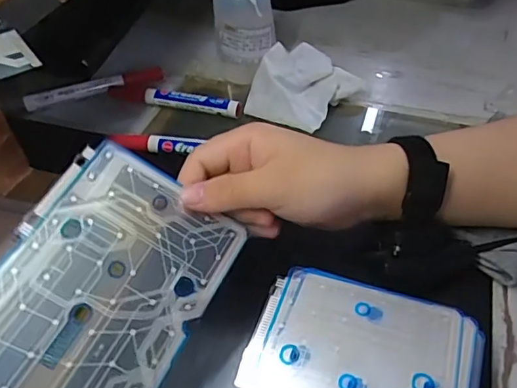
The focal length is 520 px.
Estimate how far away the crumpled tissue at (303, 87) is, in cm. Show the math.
Opposite edges: (262, 57), (361, 89)
Physical span ≈ 10.6 cm
Apparent span = √((361 - 262)² + (89 - 57)²) = 104 px
Depth = focal length × physical span / apparent span = 520 × 10.6 / 104 = 53.0 cm
